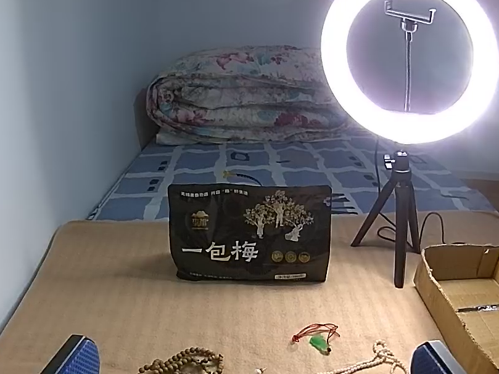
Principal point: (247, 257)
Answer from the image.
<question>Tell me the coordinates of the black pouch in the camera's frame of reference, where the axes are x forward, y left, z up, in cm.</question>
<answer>(54.8, 0.4, 0.1)</answer>
